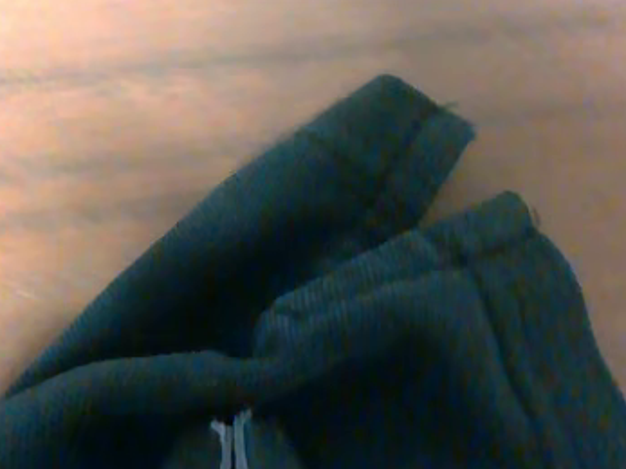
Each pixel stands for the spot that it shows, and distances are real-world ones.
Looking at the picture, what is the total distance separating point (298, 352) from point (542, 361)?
0.131ft

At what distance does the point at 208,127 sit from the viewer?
111 mm

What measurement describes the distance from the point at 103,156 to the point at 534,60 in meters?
0.08

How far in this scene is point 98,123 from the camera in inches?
4.35

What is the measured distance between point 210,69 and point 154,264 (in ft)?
0.13

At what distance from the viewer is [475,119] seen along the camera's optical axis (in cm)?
11.2

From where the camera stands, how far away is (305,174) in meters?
0.11

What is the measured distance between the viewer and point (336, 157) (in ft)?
0.35

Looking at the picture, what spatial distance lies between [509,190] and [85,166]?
7.9cm

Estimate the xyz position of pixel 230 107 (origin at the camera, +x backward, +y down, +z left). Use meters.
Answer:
(-0.112, -0.025, 0.016)

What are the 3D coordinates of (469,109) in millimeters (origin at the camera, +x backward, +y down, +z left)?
(-112, -23, -29)

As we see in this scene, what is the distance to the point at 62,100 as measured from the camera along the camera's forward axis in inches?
4.39

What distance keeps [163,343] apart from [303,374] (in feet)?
0.08

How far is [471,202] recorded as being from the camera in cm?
10.9

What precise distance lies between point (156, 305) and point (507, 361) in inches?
2.37

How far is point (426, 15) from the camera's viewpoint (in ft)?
0.38

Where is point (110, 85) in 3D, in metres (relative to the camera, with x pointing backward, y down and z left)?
(-0.112, -0.030, 0.040)

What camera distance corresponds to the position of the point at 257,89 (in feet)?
0.37
